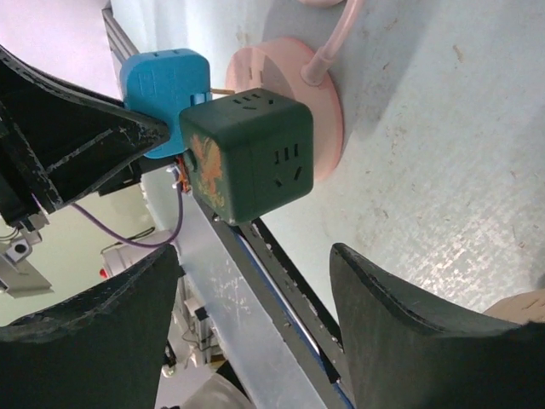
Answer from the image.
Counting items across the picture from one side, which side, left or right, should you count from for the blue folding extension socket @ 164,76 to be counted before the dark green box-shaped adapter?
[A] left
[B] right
A
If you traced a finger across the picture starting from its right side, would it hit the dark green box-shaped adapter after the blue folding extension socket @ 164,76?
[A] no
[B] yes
A
